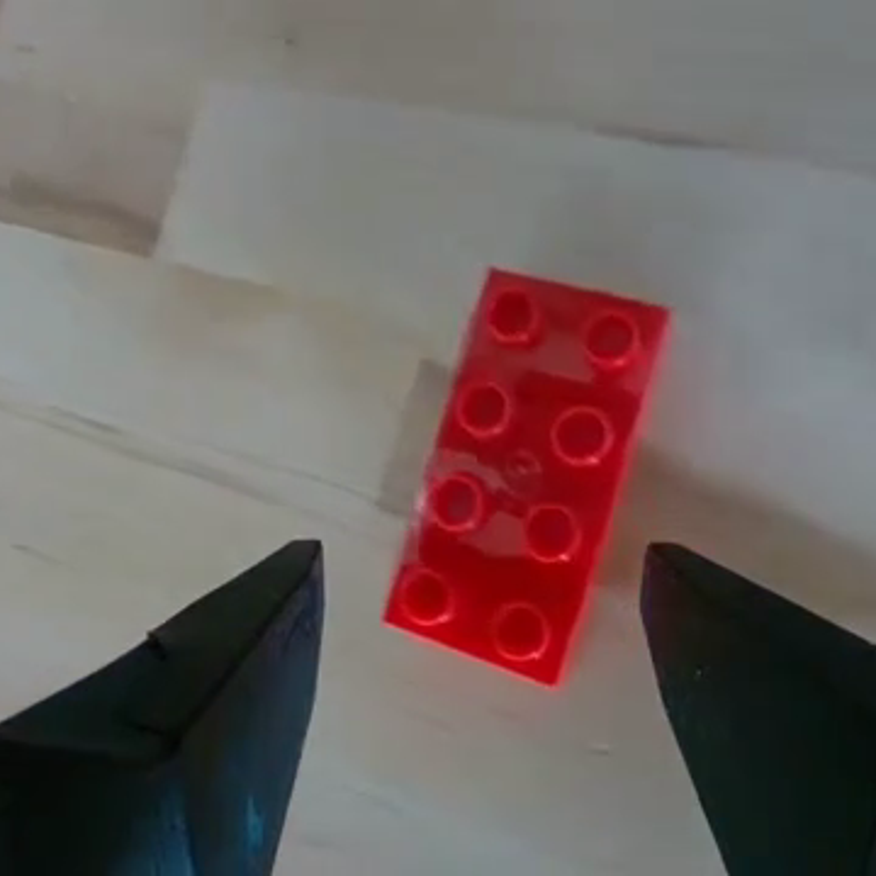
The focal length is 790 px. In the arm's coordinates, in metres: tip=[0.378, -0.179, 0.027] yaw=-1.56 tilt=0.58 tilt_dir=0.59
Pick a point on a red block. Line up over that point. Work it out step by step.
Red block: at (529, 475)
Where the gripper would land: (523, 578)
Offset right in the picture: about 0.001 m
Offset up in the picture: about 0.016 m
Picture right, in the arm's axes = (cos(yaw), sin(yaw)) = (cos(-1.56), sin(-1.56)) = (0.011, -1.000)
Picture up, in the arm's axes = (-sin(yaw), cos(yaw)) = (1.000, 0.011)
Move = offset right * picture right + offset up * picture up = 0.001 * (0.011, -1.000) + 0.016 * (1.000, 0.011) = (0.016, -0.001) m
Goal = tip + move = (0.378, -0.179) + (0.016, -0.001) = (0.394, -0.180) m
Distance to move = sqrt(0.016^2 + (-0.001)^2) = 0.016 m
Lined up to begin with (within 0.02 m)? 0.016 < 0.02, so yes
